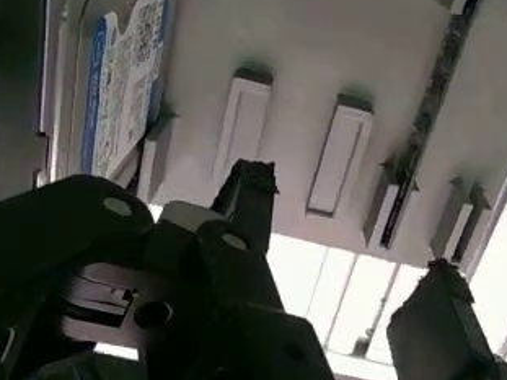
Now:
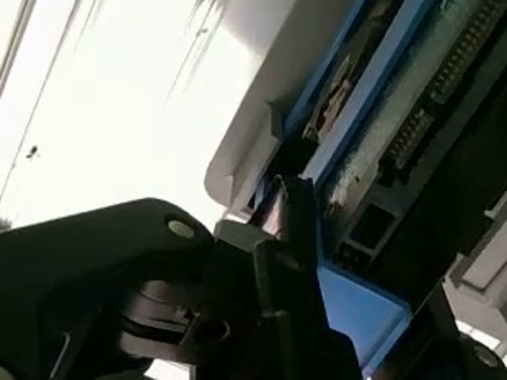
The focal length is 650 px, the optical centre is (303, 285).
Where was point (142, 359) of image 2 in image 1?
on the gripper
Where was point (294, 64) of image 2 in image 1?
hidden
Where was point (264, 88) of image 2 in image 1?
hidden
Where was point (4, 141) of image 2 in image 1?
out of view
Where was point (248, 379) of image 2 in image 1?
on the gripper
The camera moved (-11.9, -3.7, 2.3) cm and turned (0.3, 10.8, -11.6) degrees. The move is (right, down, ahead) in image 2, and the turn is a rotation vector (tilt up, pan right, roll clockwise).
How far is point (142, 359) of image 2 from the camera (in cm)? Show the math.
Match in image 1: it moves with the camera, so can't triangulate
Depth by eye ≈ 10.9 cm
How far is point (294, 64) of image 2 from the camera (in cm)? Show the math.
Match in image 1: hidden, so can't triangulate
Depth by eye ≈ 25.2 cm
